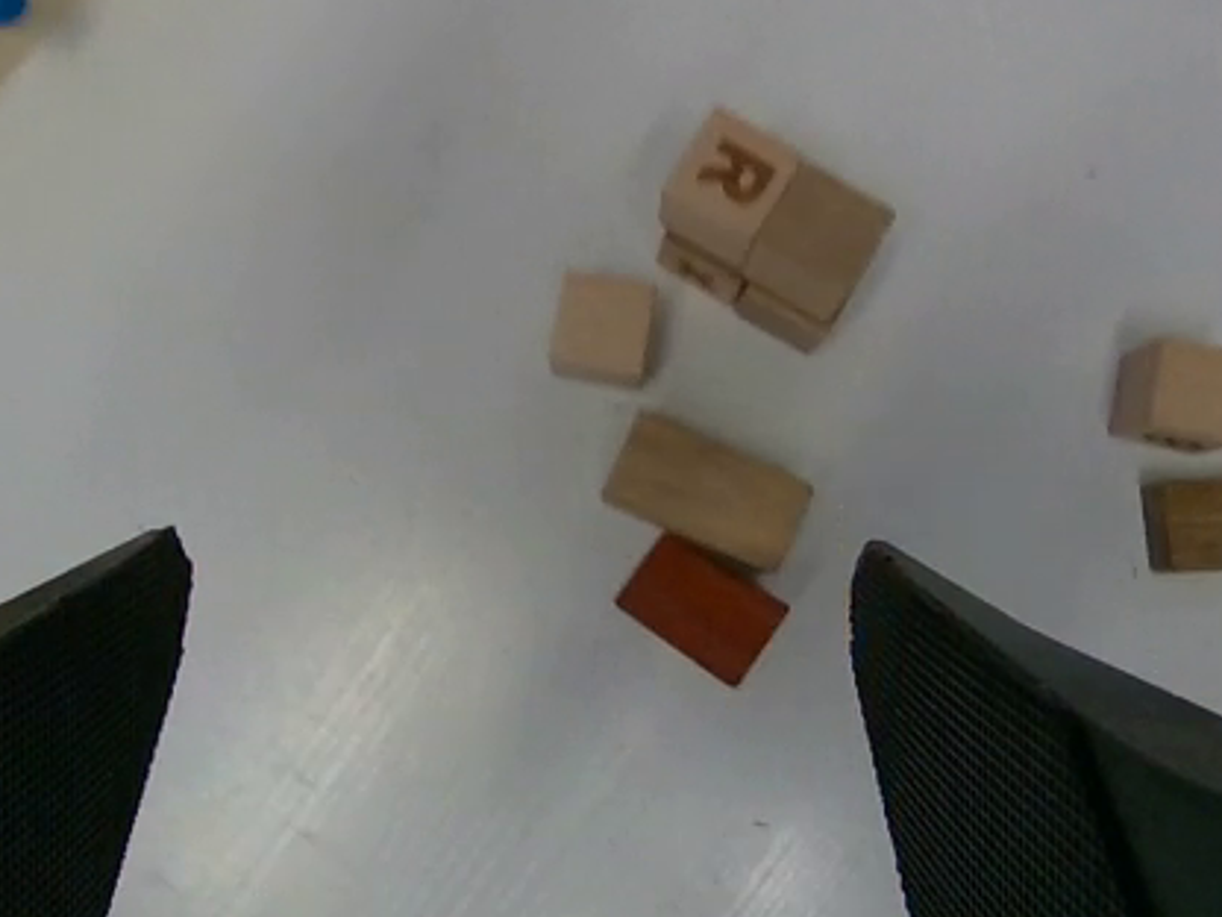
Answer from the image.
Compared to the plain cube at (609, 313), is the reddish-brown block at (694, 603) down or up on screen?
down
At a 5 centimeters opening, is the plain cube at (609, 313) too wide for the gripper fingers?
nope
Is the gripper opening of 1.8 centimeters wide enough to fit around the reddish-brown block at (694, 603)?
nope
